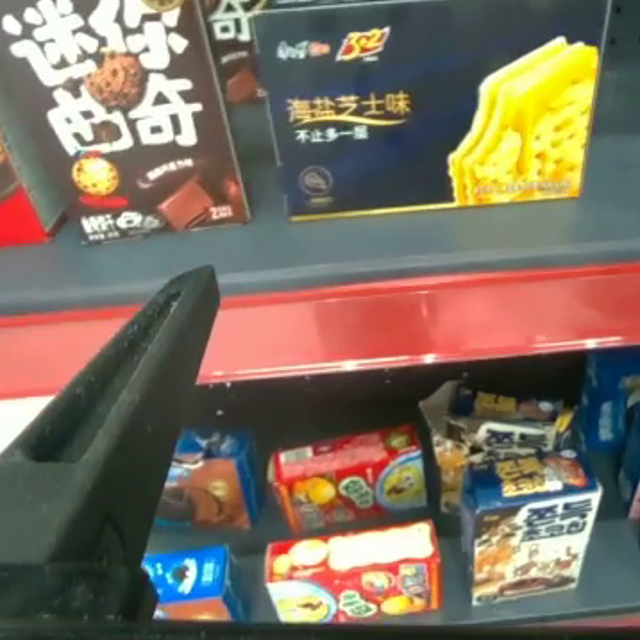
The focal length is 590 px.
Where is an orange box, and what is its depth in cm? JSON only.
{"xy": [360, 576], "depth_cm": 49.1}
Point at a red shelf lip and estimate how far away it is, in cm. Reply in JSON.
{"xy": [408, 320], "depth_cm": 28.0}
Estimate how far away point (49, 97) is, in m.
0.266
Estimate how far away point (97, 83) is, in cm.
26.5
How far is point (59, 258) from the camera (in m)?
0.303
